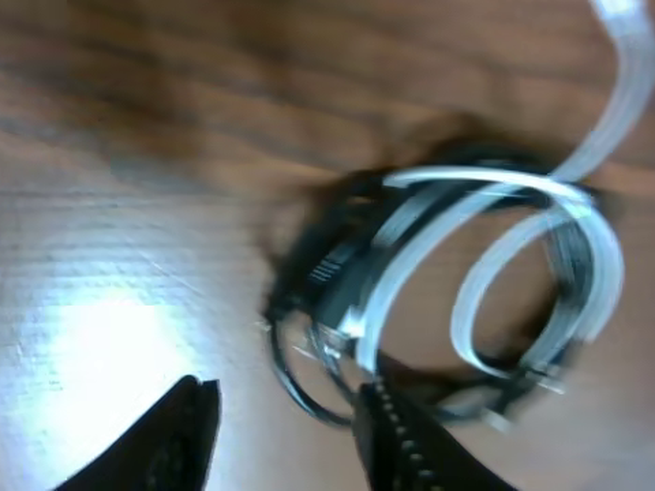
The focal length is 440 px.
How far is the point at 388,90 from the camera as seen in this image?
0.485 feet

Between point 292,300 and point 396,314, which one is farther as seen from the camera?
point 396,314

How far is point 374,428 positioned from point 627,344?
0.234 meters

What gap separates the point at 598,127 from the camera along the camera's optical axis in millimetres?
191

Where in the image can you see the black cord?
(318, 266)

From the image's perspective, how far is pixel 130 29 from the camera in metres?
0.112

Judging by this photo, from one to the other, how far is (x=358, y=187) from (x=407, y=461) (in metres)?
0.102

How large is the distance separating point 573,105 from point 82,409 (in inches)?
8.49

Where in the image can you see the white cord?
(476, 173)

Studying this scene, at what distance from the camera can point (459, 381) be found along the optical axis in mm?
217

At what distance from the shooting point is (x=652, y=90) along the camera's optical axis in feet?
0.640

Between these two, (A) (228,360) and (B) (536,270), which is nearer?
(A) (228,360)

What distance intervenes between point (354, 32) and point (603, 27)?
0.337 ft

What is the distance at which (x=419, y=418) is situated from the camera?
0.075 metres

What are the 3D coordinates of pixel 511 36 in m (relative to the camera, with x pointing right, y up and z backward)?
(0.063, 0.073, -0.159)

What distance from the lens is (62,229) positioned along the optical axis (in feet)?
0.403

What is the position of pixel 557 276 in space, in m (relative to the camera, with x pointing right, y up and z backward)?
(0.107, -0.014, -0.216)

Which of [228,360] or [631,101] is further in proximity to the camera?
[631,101]

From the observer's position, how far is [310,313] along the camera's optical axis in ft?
0.529
